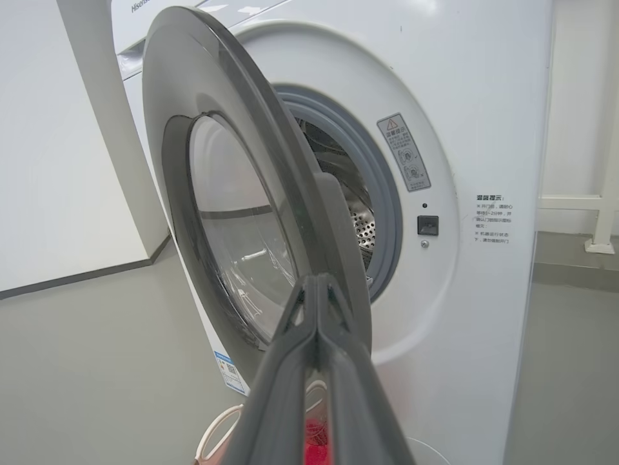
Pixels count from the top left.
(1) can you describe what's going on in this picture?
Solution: a white front-loading washing machine stands with its round door swung open, showing part of the metal drum inside. the gripper's dark fingers reach in from the bottom, and there's something bright red below them. the floor is grey and the wall on the left is white.
(2) So how far is the grey gasket at (374, 187) from point (418, 103)?
Solution: It's about 0.095m.
(3) Which one's further back, point (560, 358) or point (187, 381)?
Solution: Point (187, 381) sits farther back.
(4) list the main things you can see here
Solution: washing machine, open round door, metal drum, warning label, gripper fingers, something red
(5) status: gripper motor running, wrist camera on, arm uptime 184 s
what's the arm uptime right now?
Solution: 184 s
(6) Which object lies further away from the lens, point (91, 61) or point (418, 103)?
Solution: The more distant is point (91, 61).
(7) From this vantage point, how far off is the grey gasket at (374, 187)?
Solution: Maybe 0.346m.
